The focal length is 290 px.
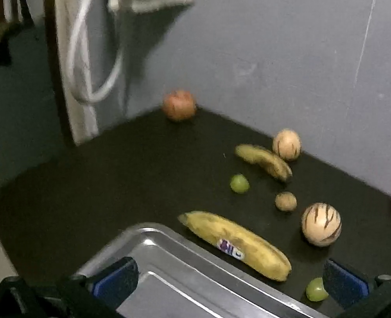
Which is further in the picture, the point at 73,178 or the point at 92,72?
the point at 92,72

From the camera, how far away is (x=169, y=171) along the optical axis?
455 mm

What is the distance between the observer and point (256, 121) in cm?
56.5

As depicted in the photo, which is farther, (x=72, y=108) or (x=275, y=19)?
(x=72, y=108)

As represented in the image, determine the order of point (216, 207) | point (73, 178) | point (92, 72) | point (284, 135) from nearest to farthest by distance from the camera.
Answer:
point (216, 207)
point (73, 178)
point (284, 135)
point (92, 72)

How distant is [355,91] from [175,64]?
1.307ft

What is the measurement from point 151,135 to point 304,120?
28.1 centimetres

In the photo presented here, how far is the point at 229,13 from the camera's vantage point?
497 millimetres

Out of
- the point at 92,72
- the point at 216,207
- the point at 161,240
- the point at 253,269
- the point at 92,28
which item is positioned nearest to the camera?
the point at 253,269

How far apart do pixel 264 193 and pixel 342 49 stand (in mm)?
259

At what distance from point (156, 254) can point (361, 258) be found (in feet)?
0.865

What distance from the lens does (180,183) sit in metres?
0.430

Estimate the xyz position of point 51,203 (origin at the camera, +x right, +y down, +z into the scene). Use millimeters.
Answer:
(-214, 60, 388)

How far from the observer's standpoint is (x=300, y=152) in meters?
0.514

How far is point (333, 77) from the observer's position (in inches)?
16.59

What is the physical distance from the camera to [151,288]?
0.951 ft

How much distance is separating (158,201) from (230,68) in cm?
30.5

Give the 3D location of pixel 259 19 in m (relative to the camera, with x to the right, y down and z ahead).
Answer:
(0.105, -0.250, 0.465)

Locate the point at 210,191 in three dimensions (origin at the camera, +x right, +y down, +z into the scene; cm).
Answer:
(2.2, 4.8, 41.7)

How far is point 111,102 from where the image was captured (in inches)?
33.22

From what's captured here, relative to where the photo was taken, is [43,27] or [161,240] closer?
[161,240]

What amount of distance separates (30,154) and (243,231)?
107.7 cm

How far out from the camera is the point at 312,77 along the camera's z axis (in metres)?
0.447
